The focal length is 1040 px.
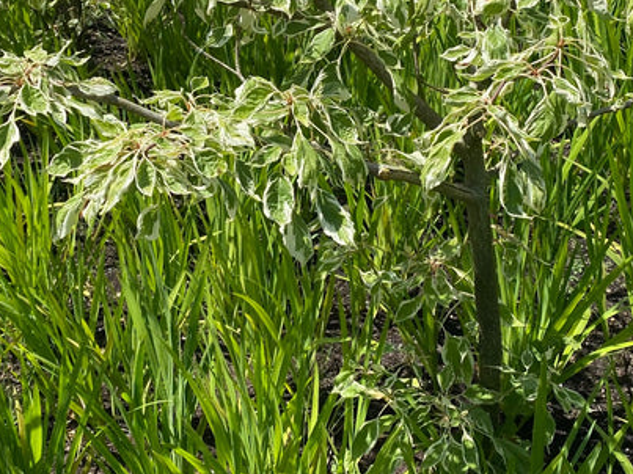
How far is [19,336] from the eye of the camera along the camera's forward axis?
2208 millimetres

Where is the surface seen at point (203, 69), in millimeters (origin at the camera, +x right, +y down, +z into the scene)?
(-337, -499, 3055)

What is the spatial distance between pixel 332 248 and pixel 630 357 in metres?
0.88

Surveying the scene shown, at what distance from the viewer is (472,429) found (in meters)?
1.93

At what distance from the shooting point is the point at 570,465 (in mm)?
1762

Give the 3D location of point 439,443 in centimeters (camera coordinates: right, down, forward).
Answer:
(20, 34, 177)

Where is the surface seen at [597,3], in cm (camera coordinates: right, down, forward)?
(45, -37, 164)

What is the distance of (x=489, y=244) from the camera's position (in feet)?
6.28

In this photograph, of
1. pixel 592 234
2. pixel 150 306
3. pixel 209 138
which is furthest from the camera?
pixel 592 234

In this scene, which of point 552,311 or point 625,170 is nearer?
point 552,311

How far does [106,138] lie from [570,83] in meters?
0.74

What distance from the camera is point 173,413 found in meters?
1.86

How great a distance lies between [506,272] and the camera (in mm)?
2277

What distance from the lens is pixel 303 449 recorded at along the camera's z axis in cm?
182

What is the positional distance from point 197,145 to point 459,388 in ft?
3.94

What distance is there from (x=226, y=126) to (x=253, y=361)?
1.79 feet

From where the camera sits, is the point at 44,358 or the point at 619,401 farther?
the point at 619,401

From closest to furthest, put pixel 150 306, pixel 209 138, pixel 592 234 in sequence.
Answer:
pixel 209 138 < pixel 150 306 < pixel 592 234

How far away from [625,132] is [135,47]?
1790mm

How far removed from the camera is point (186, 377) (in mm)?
1819

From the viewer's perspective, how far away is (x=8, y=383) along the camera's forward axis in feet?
7.48

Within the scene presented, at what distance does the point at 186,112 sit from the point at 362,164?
0.29 metres

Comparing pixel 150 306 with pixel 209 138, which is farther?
pixel 150 306
